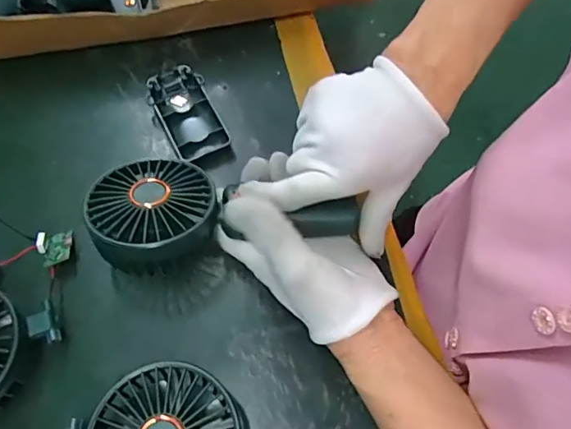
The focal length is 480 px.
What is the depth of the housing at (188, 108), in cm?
41.6
